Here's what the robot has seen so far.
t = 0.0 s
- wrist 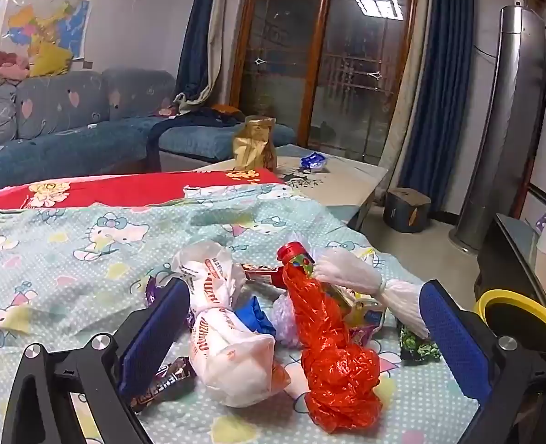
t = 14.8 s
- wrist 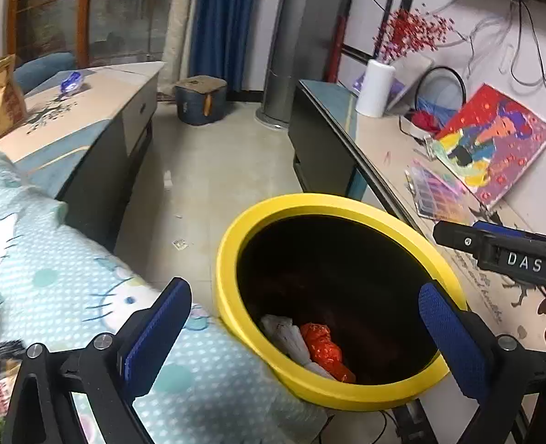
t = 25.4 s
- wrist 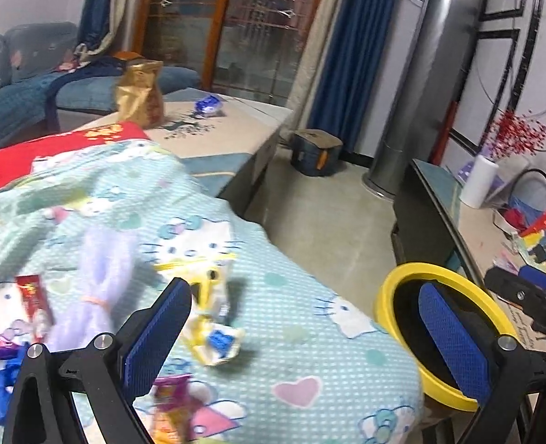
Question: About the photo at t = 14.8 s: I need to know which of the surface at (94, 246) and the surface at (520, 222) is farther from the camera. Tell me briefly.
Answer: The surface at (520, 222), I'd say.

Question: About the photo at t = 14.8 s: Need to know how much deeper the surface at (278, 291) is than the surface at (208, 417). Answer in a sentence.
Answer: Depth difference is 0.31 metres.

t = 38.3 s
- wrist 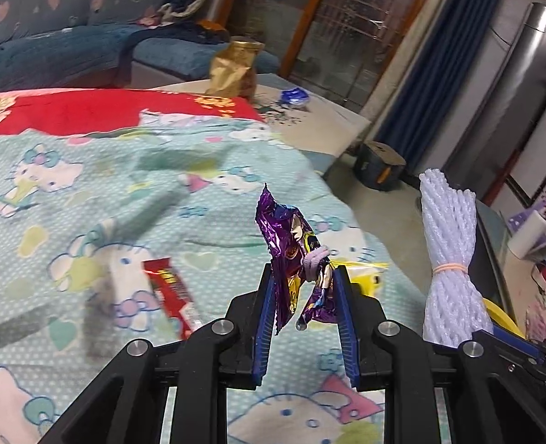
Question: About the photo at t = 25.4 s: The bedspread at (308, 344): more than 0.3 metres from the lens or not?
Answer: no

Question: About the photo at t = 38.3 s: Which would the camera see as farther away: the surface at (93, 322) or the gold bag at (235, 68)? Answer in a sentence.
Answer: The gold bag at (235, 68) lies farther out.

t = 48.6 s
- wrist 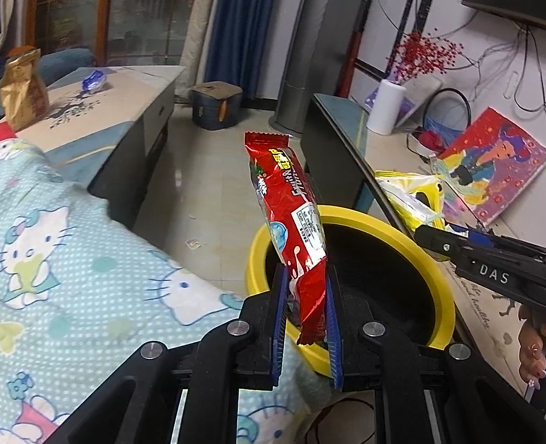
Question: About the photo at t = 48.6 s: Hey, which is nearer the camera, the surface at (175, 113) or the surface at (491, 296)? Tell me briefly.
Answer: The surface at (491, 296), it seems.

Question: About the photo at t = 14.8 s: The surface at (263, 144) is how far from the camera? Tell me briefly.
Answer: Maybe 1.54 metres.

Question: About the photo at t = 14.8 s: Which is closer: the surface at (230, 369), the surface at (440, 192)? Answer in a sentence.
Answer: The nearer one is the surface at (230, 369).

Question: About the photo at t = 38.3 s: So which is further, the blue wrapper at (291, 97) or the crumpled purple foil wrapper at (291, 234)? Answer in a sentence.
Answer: That's the blue wrapper.

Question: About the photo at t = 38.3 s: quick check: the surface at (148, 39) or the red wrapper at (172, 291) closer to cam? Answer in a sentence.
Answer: The red wrapper at (172, 291) sits closer.

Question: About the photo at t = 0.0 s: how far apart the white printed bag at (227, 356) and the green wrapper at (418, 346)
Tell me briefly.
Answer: Best guess: 0.19 metres.

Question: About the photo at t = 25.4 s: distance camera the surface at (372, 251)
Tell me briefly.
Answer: 1.30 metres, roughly.

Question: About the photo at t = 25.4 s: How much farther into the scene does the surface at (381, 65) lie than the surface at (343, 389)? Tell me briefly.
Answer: Roughly 1.54 metres farther from the camera.

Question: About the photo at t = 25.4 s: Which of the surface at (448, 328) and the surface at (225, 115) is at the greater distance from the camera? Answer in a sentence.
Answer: That's the surface at (225, 115).

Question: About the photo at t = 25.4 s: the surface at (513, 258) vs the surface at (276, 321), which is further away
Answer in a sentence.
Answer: I'd go with the surface at (513, 258).

